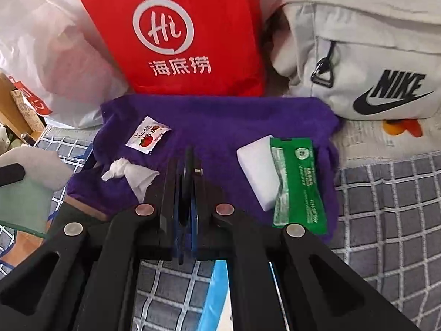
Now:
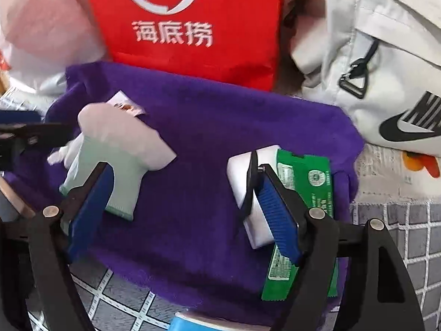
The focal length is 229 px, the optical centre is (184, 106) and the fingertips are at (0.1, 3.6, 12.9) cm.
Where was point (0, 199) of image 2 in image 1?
[72, 214]
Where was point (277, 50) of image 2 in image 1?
[259, 65]
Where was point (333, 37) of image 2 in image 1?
[299, 46]
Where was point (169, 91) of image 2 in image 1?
[186, 110]
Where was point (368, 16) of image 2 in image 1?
[323, 24]
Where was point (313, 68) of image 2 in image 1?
[291, 71]
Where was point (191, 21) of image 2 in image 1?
[193, 56]
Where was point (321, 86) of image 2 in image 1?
[301, 83]
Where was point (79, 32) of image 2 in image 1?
[103, 73]
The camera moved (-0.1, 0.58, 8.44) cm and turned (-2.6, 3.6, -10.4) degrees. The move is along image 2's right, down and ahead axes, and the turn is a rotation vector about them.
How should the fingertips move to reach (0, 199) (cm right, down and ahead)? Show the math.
Match in image 1: (72, 214)
Lens distortion: too large to triangulate
Depth ≈ 14.7 cm
Right of the camera ≈ -17.1 cm
Down from the camera ≈ 8.6 cm
Offset = (right, down, depth) - fingertips = (-17.1, 8.6, 14.7) - (0.1, 3.6, 12.9) = (-17.2, 5.0, 1.8) cm
Is that point where the fingertips would close? no
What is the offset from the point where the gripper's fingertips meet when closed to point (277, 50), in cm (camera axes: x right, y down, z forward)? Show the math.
Match in image 1: (259, 65)
Lens distortion: too large to triangulate
Depth ≈ 21.7 cm
Right of the camera ≈ 9.6 cm
Down from the camera ≈ -5.8 cm
Offset = (right, down, depth) - fingertips = (9.6, -5.8, 21.7) - (0.1, 3.6, 12.9) = (9.5, -9.4, 8.8) cm
Is that point where the fingertips would close? no
